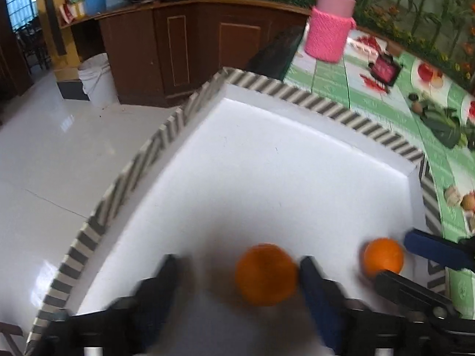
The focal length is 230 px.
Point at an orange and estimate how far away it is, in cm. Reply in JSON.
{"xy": [266, 274], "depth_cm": 10.7}
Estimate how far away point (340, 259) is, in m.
0.146
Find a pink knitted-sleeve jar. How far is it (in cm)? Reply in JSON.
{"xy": [329, 29], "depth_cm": 28.6}
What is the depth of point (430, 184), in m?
0.155
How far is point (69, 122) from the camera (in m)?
1.325
